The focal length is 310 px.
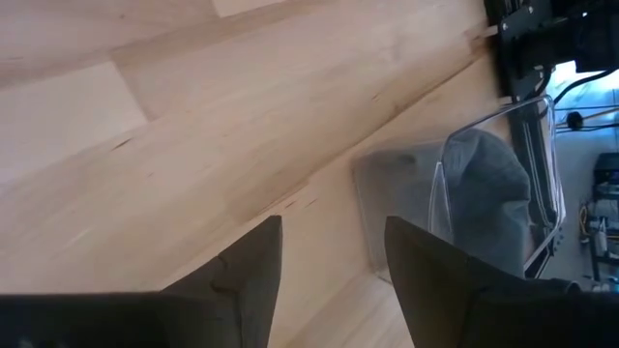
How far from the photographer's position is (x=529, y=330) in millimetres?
47

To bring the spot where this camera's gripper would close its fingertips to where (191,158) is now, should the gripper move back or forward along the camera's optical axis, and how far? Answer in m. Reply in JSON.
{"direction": "forward", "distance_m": 0.108}

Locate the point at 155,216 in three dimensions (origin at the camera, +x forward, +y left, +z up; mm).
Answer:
(204, 101, -26)

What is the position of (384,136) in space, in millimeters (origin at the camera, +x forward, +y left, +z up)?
(336, -81, 42)

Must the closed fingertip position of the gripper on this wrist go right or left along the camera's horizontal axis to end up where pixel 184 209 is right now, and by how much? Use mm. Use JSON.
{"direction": "left", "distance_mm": 96}

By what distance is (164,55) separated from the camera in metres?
0.205

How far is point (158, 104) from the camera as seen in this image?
20.3 centimetres

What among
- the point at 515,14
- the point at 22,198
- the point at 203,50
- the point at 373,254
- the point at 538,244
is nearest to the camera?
the point at 22,198

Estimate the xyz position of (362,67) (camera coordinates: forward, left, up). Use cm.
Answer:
(31.5, -5.3, 10.9)

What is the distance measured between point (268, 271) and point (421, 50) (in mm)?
371

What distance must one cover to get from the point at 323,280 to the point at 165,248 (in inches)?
5.66

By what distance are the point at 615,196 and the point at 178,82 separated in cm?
517.0

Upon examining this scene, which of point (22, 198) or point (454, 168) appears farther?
point (454, 168)

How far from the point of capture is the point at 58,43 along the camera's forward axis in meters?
0.173

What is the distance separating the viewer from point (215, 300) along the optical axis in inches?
1.90

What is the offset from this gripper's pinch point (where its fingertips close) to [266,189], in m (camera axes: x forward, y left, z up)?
(0.142, 0.045, 0.007)

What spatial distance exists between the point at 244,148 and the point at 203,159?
3.2 centimetres

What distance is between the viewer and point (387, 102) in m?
0.339

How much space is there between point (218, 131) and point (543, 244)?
64.2cm

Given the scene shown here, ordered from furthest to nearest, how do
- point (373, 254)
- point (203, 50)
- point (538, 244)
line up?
point (538, 244), point (373, 254), point (203, 50)

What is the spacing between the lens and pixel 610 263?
3.741 m

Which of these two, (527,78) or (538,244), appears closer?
(527,78)

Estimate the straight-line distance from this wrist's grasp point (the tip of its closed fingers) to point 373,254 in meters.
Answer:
0.232

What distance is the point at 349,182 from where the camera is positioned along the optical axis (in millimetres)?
307

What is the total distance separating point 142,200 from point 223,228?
0.059 m

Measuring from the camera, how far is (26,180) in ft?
0.546
